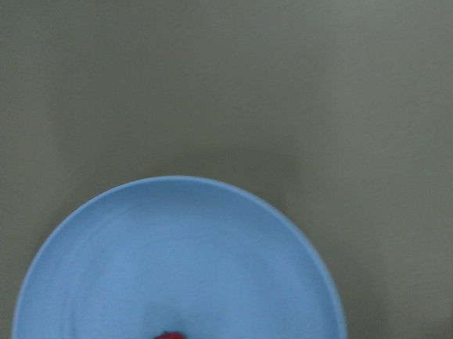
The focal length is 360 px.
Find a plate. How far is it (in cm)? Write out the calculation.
Location: (181, 261)
Edges: (35, 257), (319, 257)
Size in pixels = 319 − 35 = 284 px
Real size ≈ 18.9 cm
Depth = focal length × real size ÷ size in pixels = 360 × 18.9 ÷ 284 = 24.0 cm
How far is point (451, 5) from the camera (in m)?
0.247
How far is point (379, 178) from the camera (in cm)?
25.0
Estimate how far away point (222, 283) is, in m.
0.255
